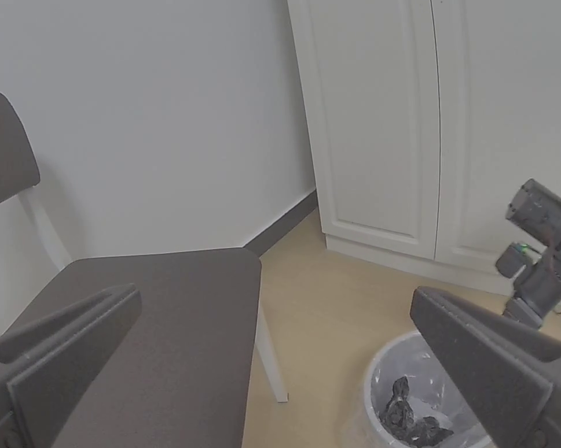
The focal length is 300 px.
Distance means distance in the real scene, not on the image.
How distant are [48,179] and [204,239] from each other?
496mm

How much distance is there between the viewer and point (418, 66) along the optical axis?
59.2 cm

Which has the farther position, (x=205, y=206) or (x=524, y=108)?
(x=205, y=206)

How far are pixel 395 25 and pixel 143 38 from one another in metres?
0.631

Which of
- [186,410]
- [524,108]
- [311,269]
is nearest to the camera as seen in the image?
[186,410]

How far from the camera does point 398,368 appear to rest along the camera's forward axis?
507 mm

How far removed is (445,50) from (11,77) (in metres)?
0.945

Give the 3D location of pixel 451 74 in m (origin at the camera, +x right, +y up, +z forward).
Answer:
(0.393, 0.314, 0.557)

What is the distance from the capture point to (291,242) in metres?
1.229

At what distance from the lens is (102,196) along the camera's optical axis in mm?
666

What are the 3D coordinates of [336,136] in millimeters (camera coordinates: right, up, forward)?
(166, 253, 847)

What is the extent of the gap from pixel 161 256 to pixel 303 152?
88.9cm

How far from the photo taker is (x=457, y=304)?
0.078 metres

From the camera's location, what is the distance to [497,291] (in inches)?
30.98

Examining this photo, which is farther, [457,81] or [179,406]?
[457,81]

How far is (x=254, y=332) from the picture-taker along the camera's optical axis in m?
0.351

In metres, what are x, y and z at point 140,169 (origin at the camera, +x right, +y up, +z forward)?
(-0.364, 0.129, 0.722)

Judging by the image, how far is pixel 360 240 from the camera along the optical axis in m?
1.009

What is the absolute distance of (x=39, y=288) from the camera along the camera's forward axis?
59.4cm

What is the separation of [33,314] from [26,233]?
0.278m

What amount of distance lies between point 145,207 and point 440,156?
776 mm

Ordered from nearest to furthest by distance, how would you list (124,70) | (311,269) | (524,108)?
1. (524,108)
2. (124,70)
3. (311,269)
